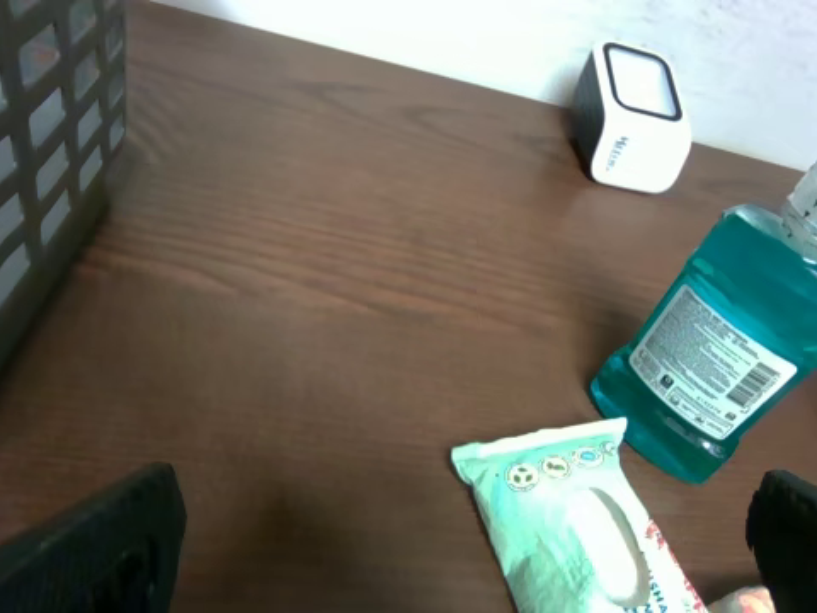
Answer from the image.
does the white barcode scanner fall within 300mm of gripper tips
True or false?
False
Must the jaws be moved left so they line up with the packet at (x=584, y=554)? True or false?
False
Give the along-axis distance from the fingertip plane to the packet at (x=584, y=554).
Approx. 74mm
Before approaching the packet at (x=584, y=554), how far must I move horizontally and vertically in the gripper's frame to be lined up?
Right 39mm / down 101mm
